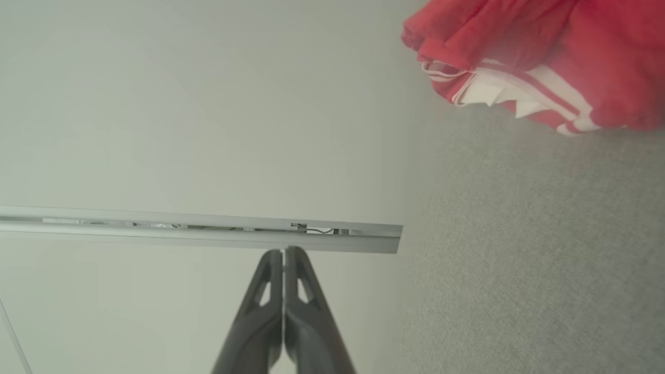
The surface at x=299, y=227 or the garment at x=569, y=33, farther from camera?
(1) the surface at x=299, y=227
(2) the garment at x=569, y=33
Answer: (1)
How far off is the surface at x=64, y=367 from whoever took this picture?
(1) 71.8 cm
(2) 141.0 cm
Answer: (1)
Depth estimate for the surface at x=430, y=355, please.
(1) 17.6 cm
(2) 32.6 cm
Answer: (2)
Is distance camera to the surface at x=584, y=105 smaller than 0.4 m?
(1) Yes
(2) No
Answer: (1)
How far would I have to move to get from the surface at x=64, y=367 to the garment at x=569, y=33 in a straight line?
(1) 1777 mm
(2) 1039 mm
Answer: (2)
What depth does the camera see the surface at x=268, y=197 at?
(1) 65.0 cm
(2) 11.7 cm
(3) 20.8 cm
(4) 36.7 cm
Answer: (1)
